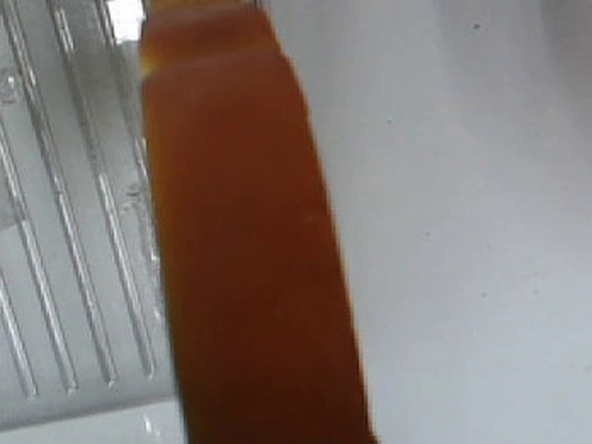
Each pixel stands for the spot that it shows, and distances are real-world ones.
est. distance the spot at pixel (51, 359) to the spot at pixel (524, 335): 131 mm
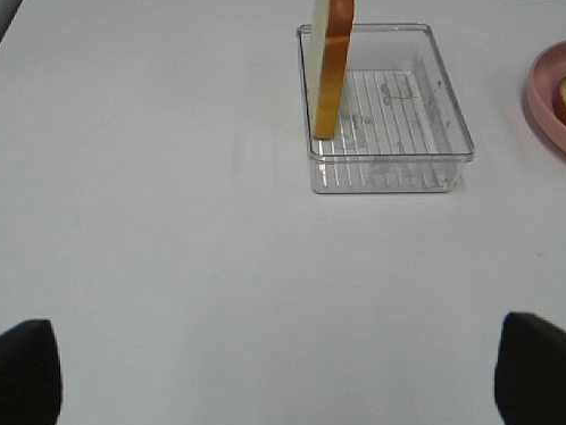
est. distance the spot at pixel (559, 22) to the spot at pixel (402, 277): 427 mm
